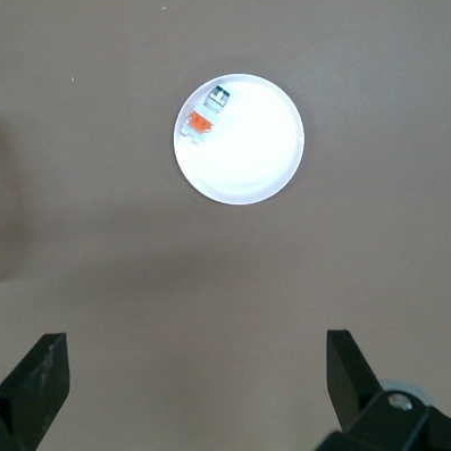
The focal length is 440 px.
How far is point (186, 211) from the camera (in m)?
0.653
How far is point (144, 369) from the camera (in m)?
0.679
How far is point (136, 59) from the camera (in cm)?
63.4
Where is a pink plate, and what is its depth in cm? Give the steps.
Pixel: (252, 149)
Edges: (238, 74), (238, 205)
Size in pixels = 205 − 74 = 131 px
True size ≈ 18.6 cm
Distance = focal length × true size ÷ size in pixels = 440 × 18.6 ÷ 131 = 62.5 cm
